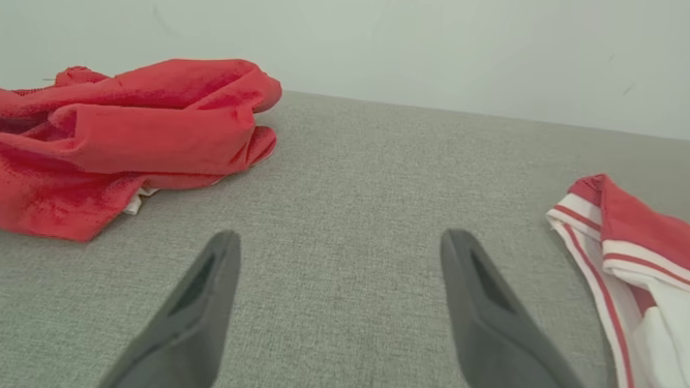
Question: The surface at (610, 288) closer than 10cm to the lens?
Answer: no

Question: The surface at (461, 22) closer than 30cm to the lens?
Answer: no

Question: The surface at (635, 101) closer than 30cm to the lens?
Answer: no

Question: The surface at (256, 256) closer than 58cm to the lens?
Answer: yes

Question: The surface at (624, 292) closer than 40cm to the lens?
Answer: yes

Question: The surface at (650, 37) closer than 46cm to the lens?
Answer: no

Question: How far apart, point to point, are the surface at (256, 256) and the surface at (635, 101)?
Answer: 56.1cm or so.

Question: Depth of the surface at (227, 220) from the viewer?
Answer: It's 28.4cm away.

